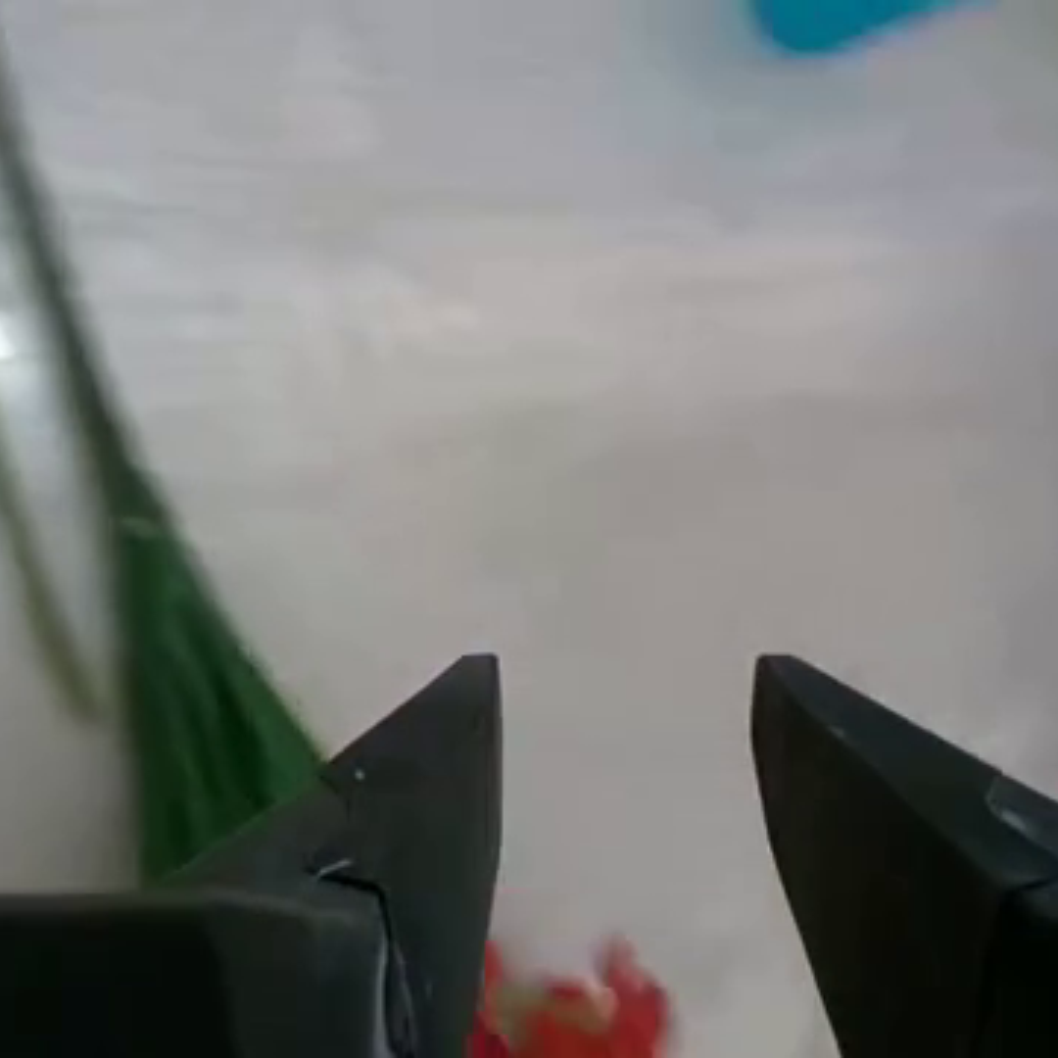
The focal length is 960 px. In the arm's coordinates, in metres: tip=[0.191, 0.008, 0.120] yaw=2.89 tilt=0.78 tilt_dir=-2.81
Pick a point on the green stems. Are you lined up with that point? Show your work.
Green stems: pixel (92, 404)
Where the gripper would land if lowered vertically: (219, 650)
Offset right in the picture ≈ -0.026 m
Offset up in the picture ≈ 0.051 m
Picture right, in the arm's axes = (cos(yaw), sin(yaw)) = (cos(2.89), sin(2.89)) = (-0.969, 0.249)
Picture up, in the arm's axes = (-sin(yaw), cos(yaw)) = (-0.249, -0.969)
Move = offset right × picture right + offset up × picture up = -0.026 × (-0.969, 0.249) + 0.051 × (-0.249, -0.969) = (0.012, -0.056) m
Goal = tip + move = (0.191, 0.008) + (0.012, -0.056) = (0.203, -0.048) m
Distance to move = √(0.012² + (-0.056)²) = 0.057 m
Lined up (within 0.02 m)? 0.057 ≥ 0.02, so no
